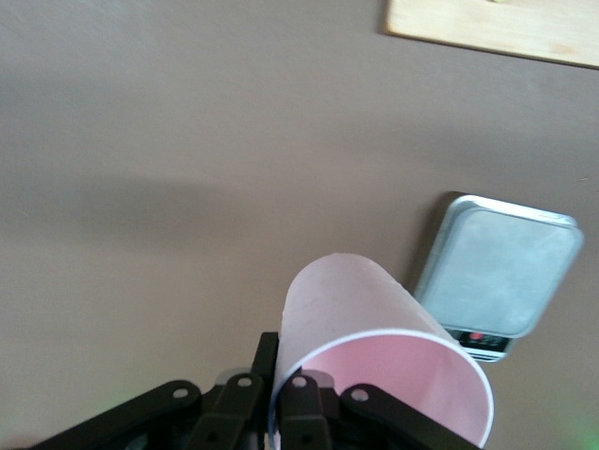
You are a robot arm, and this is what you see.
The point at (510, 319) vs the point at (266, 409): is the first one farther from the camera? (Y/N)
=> Y
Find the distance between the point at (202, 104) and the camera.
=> 345 millimetres
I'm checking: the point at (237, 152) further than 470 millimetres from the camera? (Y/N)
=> N
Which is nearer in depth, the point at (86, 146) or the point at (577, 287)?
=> the point at (86, 146)
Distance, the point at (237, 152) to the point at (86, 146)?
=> 144 millimetres
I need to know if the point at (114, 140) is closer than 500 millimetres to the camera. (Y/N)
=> Y
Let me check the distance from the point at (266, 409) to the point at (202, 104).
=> 292 millimetres
